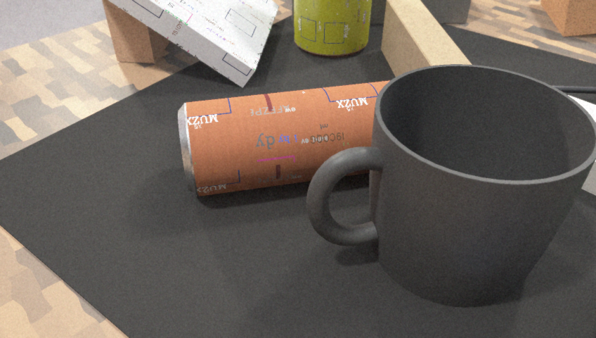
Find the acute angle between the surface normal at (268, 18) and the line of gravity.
approx. 35 deg

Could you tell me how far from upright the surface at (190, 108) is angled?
approx. 87 deg

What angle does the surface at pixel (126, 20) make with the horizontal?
approx. 90 deg

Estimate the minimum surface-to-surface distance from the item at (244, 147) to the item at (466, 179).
approx. 0.4 centimetres

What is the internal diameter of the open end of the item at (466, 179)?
approx. 8.7 centimetres

